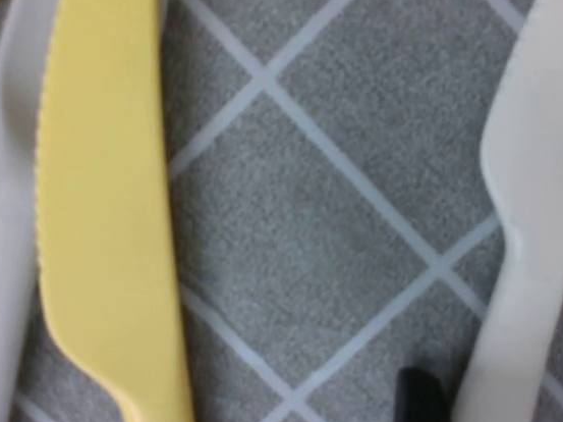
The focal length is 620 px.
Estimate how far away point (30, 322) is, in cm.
11.8
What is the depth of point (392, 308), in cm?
12.0
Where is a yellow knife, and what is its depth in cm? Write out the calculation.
Location: (104, 229)
Edges: (38, 248), (171, 235)
Size in pixels = sqrt((171 - 38)^2 + (248 - 235)^2) = 134 px
True size ≈ 2.2 cm
Distance = focal length * true size / size in pixels = 620 * 2.2 / 134 = 10.2 cm
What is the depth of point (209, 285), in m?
0.118
